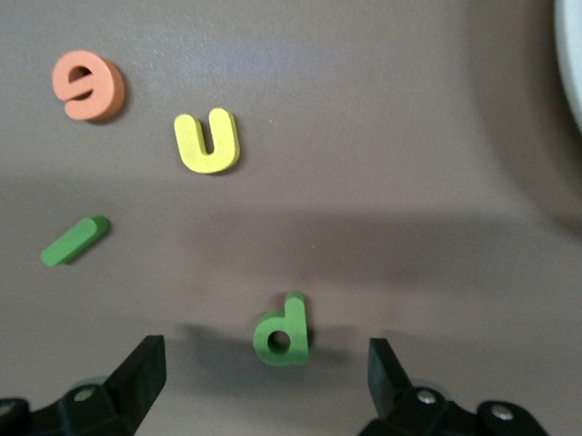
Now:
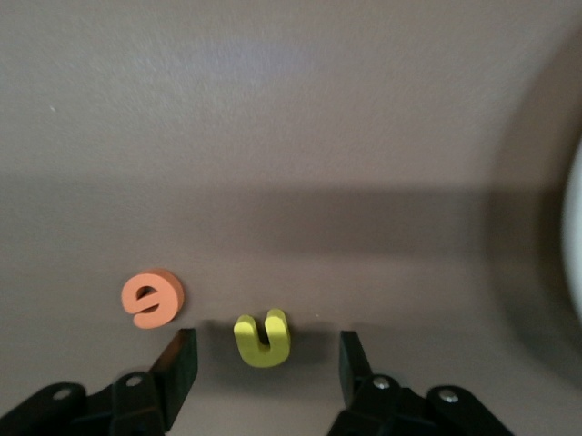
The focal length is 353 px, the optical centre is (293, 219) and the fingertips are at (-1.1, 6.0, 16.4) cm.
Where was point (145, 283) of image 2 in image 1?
[80, 63]
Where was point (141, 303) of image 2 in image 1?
[74, 87]
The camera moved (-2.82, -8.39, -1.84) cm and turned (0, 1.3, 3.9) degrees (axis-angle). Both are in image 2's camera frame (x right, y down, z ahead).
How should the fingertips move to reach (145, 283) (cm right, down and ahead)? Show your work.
In image 1: (80, 63)
Lens distortion: small
Without the rotation = (80, 63) rotated by (0, -1.3, -3.9) degrees = (59, 76)
Disparity in y = 76 − 283 = -207 px
Pixels from centre = 76 − 219 = -143 px
Depth = (focal length × move down − pixels from centre × move ahead) / disparity = (353 × (-8.39) − (-143) × (-1.84)) / (-207) = (-2961.67 − 263.12) / (-207) = -3224.79 / (-207) = 15.6 cm
Right of the camera = (x − centre x) × depth / focal length = (145 − 293) × 15.6 / 353 = -6.5 cm
Down from the camera = (y − centre y) × depth / focal length = (283 − 219) × 15.6 / 353 = 2.8 cm
Offset = (right, down, depth) − fingertips = (-6.5, 2.8, 15.6) − (-1.1, 6.0, 16.4) = (-5.4, -3.2, -0.8) cm
Between the fingers? no
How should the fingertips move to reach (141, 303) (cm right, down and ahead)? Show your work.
In image 1: (74, 87)
Lens distortion: small
Without the rotation = (74, 87) rotated by (0, -1.3, -3.9) degrees = (54, 101)
Disparity in y = 101 − 303 = -202 px
Pixels from centre = 101 − 219 = -118 px
Depth = (focal length × move down − pixels from centre × move ahead) / disparity = (353 × (-8.39) − (-118) × (-1.84)) / (-202) = (-2961.67 − 217.12) / (-202) = -3178.79 / (-202) = 15.7 cm
Right of the camera = (x − centre x) × depth / focal length = (141 − 293) × 15.7 / 353 = -6.8 cm
Down from the camera = (y − centre y) × depth / focal length = (303 − 219) × 15.7 / 353 = 3.7 cm
Offset = (right, down, depth) − fingertips = (-6.8, 3.7, 15.7) − (-1.1, 6.0, 16.4) = (-5.7, -2.3, -0.7) cm
Between the fingers? no
